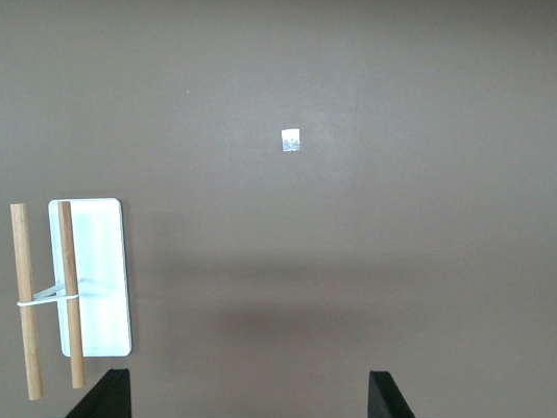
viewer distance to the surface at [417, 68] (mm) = 568
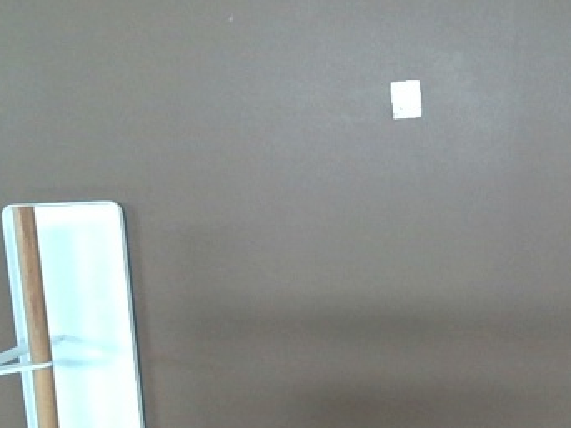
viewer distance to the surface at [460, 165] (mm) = 540
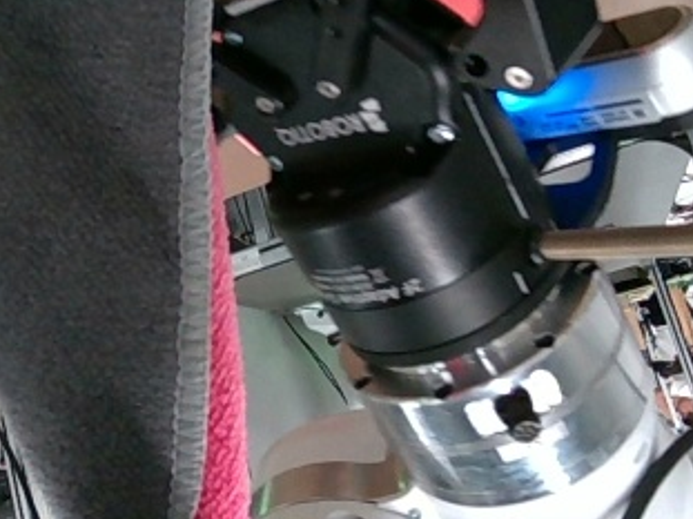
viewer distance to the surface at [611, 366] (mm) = 314
